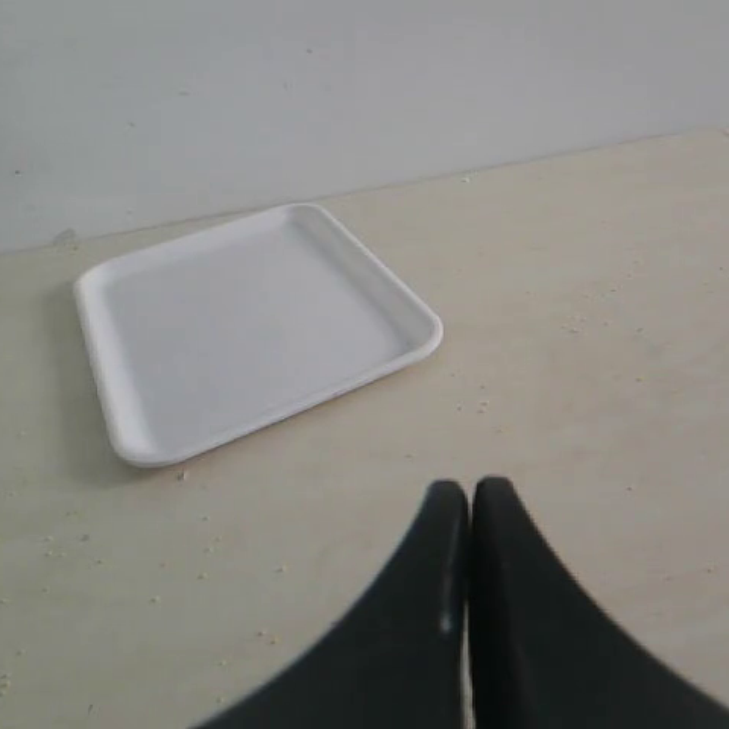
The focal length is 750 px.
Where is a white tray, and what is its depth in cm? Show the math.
Location: (222, 330)
Edges: (95, 377), (396, 276)
Apparent size = √((396 - 95)² + (377 - 276)²) = 317 px
Physical size ≈ 19.9 cm
Distance = focal length · physical size / apparent size = 750 · 19.9 / 317 = 47.1 cm
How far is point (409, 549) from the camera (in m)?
0.092
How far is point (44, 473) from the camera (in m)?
0.407
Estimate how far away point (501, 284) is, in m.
0.518
